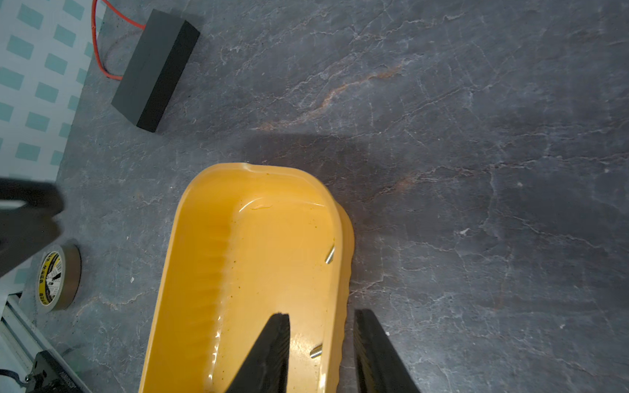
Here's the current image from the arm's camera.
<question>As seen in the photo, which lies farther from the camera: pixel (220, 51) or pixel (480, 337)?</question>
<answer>Pixel (220, 51)</answer>
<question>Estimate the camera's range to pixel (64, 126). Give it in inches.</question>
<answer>22.0 inches</answer>
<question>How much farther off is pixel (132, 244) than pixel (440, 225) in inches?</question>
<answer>6.9 inches</answer>
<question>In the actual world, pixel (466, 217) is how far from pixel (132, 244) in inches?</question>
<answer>16.8 inches</answer>
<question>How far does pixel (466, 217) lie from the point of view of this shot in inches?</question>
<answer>7.4 inches</answer>
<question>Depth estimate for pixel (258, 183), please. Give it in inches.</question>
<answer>9.6 inches</answer>
